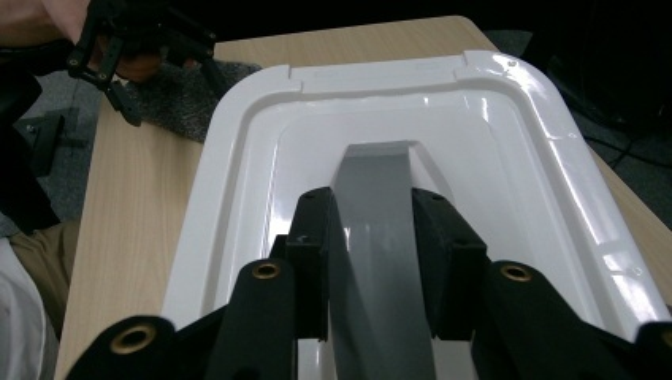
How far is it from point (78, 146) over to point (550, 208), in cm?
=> 155 cm
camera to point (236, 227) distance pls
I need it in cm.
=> 14 cm
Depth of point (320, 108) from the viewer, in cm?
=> 18 cm
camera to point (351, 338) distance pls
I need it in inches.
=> 3 in
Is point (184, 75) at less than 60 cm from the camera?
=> yes
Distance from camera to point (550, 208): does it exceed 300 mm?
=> no
